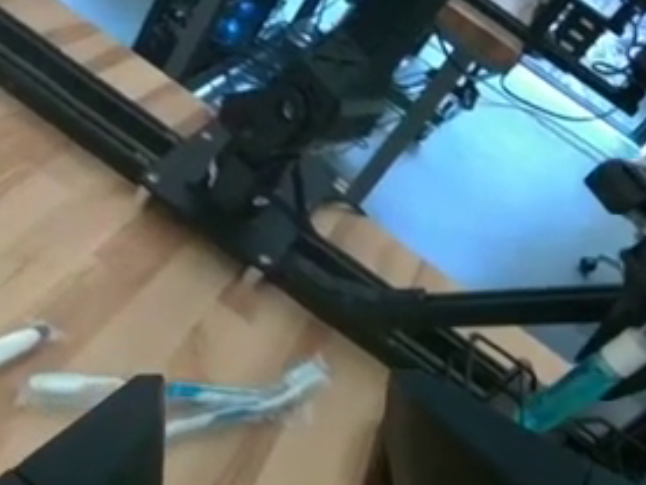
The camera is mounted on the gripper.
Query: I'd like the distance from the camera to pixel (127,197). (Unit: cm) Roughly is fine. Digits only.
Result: 58
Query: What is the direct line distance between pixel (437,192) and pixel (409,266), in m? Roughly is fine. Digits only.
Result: 2.31
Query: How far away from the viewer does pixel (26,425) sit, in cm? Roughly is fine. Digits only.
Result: 39
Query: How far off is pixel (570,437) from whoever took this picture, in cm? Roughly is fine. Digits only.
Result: 58
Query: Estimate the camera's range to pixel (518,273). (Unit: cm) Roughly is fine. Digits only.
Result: 284
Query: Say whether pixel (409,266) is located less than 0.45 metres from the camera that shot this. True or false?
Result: false
